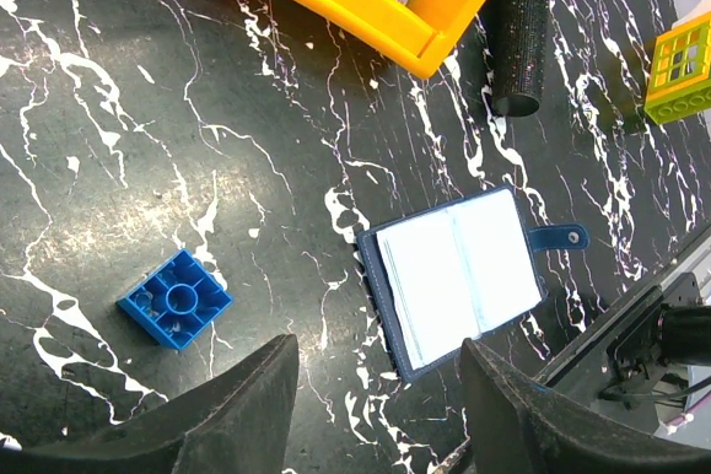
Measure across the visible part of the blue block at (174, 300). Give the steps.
Real size ≈ 3.2 cm
Opposite edges: (150, 275), (202, 329)
Apparent size = √((202 - 150)² + (329 - 275)²) = 75 px
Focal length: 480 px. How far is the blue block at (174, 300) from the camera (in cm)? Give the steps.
Distance = focal length · real size / apparent size = 480 · 3.2 / 75 = 20.5 cm
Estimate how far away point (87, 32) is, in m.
0.230
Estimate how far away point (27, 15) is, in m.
0.217
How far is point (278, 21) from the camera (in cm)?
28.7
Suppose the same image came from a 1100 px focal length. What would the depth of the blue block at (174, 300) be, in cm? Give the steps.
Distance = focal length · real size / apparent size = 1100 · 3.2 / 75 = 46.9 cm
